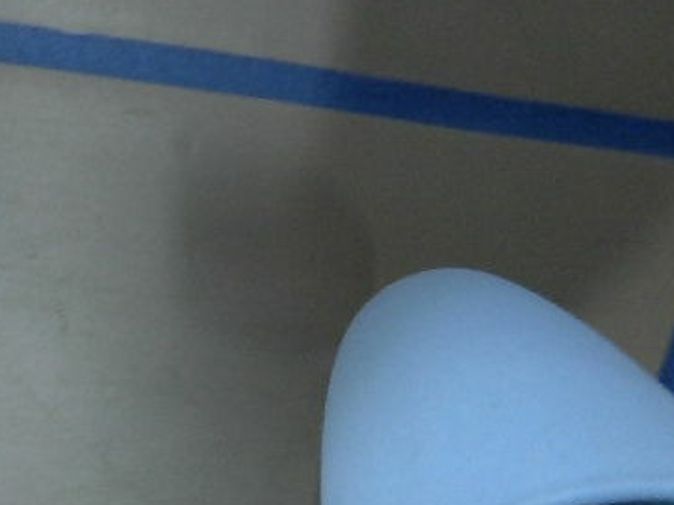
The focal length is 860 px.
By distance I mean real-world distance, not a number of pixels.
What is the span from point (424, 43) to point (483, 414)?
11.3 centimetres

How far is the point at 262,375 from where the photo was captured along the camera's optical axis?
249 mm

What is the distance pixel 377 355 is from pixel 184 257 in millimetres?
74

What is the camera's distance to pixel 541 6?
0.737 feet

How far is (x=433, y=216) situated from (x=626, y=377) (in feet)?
0.293

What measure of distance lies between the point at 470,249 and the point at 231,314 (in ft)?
0.229

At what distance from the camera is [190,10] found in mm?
213

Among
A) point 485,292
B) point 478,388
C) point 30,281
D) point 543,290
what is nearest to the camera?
point 478,388

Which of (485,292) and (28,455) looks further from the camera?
(28,455)

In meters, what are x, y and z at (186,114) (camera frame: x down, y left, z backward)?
(-0.036, 0.039, -0.221)

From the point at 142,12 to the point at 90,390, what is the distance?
107 millimetres

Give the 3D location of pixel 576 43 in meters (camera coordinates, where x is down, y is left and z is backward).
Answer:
(-0.054, -0.062, -0.229)

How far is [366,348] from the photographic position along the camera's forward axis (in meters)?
0.193

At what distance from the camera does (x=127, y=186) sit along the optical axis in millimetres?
225

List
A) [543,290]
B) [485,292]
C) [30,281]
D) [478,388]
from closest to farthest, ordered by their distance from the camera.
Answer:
[478,388], [485,292], [30,281], [543,290]

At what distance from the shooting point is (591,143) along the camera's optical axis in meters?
0.239

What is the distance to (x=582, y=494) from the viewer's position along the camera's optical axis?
125 mm

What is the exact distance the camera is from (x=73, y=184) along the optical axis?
223mm

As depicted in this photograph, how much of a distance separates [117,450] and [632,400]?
0.156 meters

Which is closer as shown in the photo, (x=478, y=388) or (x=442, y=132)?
(x=478, y=388)

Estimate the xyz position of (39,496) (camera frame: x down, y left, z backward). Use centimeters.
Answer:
(7.4, 9.0, -25.3)

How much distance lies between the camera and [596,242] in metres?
0.249

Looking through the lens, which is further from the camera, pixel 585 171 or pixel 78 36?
pixel 585 171
